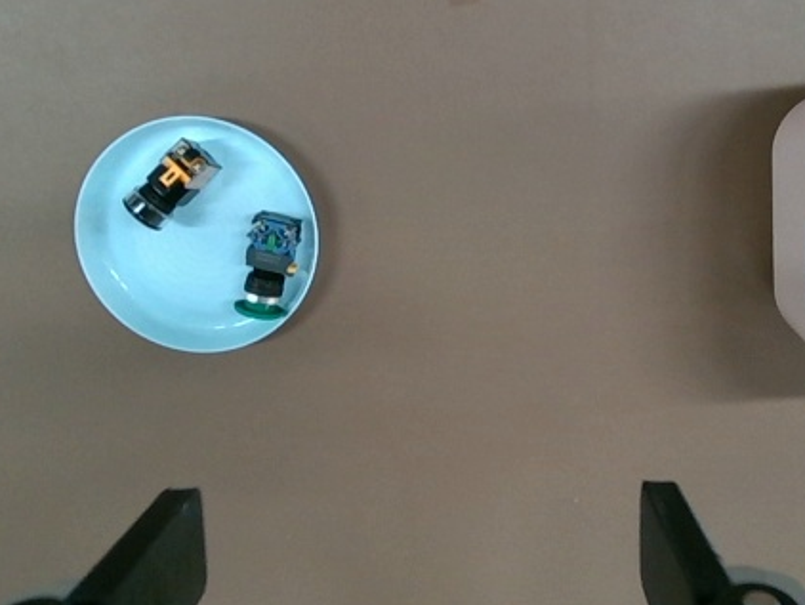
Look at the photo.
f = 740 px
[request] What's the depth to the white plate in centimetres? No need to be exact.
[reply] 58 cm
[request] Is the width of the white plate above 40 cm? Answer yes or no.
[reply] no
